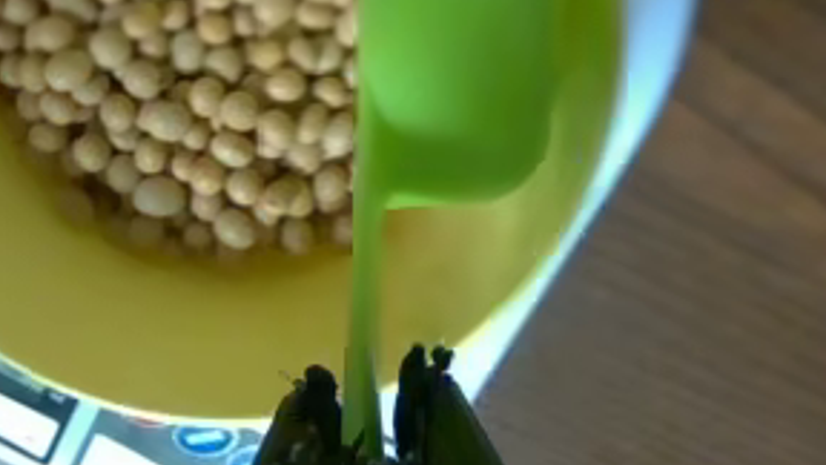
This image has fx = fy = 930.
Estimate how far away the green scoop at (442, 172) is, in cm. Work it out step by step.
Physical span ~ 2.1 cm
Edge pixels: (353, 169), (525, 175)
Span in the image = sqrt((525 - 353)**2 + (175 - 169)**2) = 172 px
Distance = focal length * physical span / span in the image = 930 * 2.1 / 172 = 11.4 cm
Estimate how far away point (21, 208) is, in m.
0.16
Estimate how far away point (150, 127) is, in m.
0.16
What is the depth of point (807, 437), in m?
0.22
